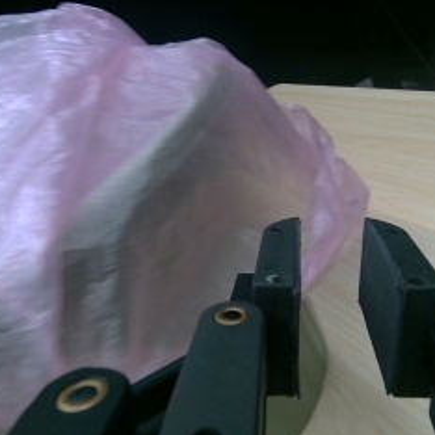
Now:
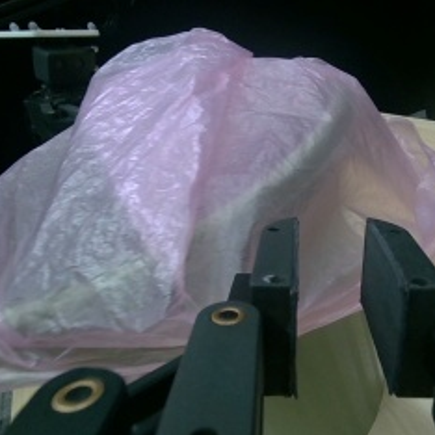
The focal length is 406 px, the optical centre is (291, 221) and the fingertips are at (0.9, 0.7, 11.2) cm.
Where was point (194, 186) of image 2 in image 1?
[60, 193]
